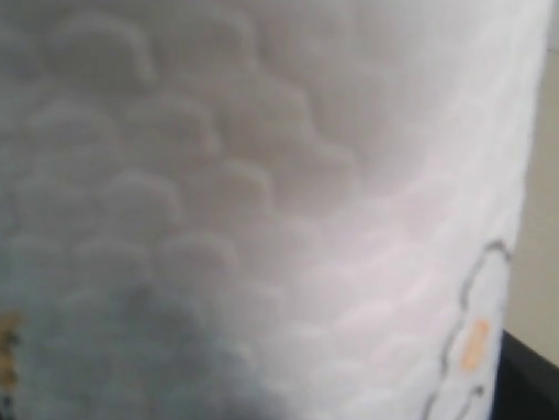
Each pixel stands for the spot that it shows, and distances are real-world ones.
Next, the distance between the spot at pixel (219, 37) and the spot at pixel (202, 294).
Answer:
25 mm
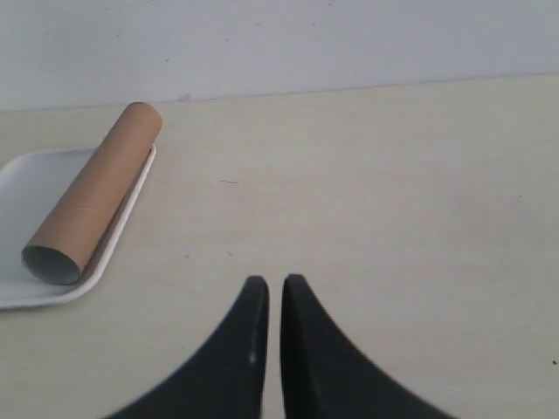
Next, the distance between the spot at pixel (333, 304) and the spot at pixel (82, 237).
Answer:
225 mm
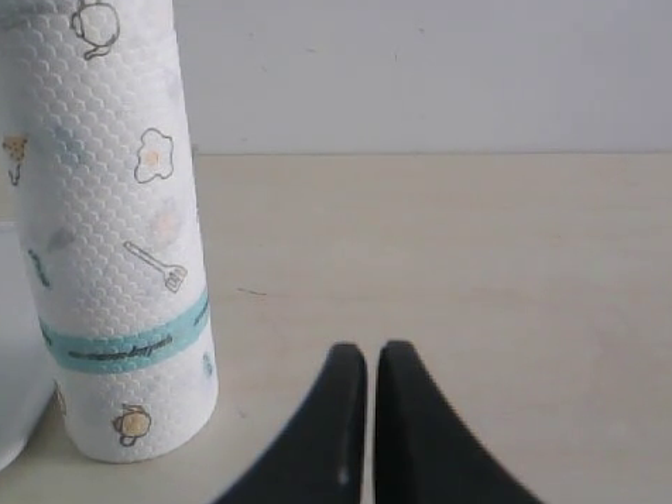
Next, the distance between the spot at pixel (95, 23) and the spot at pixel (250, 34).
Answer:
396 mm
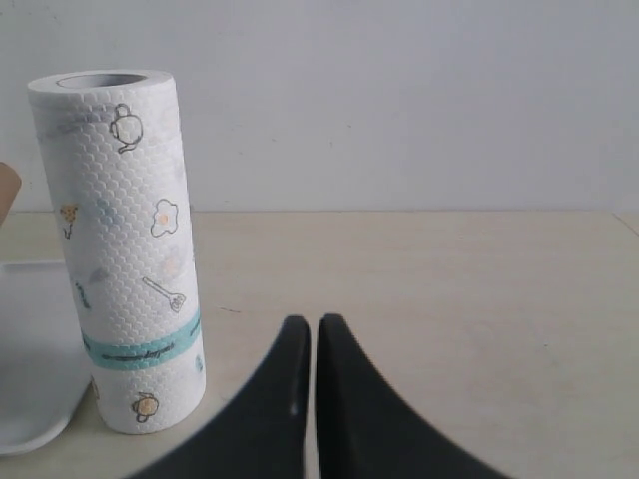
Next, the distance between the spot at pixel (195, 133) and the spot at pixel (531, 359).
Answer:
489 mm
